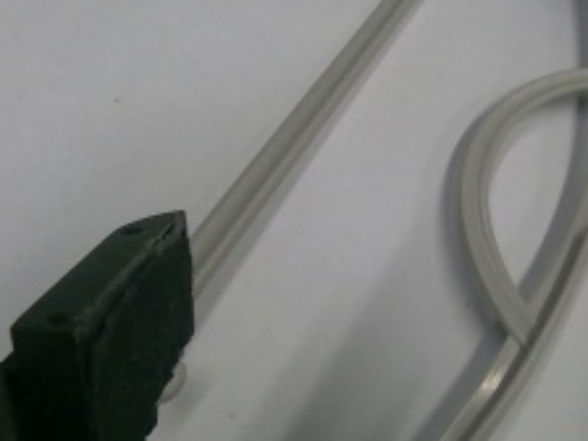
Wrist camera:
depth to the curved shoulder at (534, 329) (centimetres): 16
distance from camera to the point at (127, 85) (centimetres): 19
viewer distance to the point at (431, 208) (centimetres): 18
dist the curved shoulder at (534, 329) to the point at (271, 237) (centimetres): 8
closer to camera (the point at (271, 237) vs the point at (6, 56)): point at (271, 237)
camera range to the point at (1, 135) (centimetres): 18
